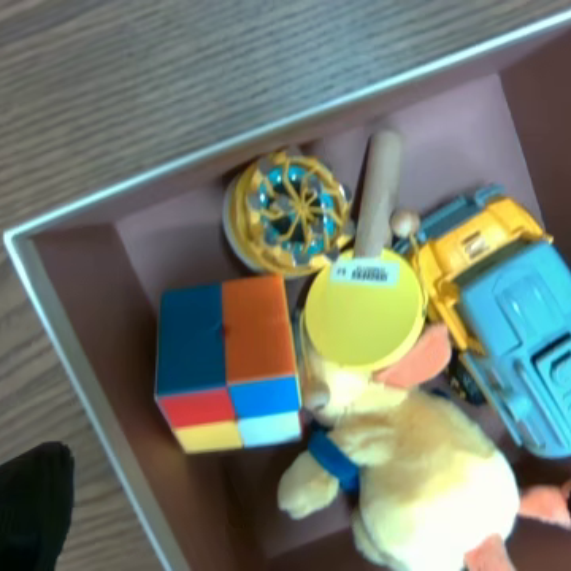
remaining stroke from fingertips to the colourful puzzle cube = 7.3 cm
gripper aim correction toward the small gold round toy at (286, 197) = Left by 1.4 cm, up by 1.5 cm
measured depth of the yellow toy at (441, 505) = 18.7 cm
the toy truck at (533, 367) left-right offset relative to the gripper = Right by 7.5 cm
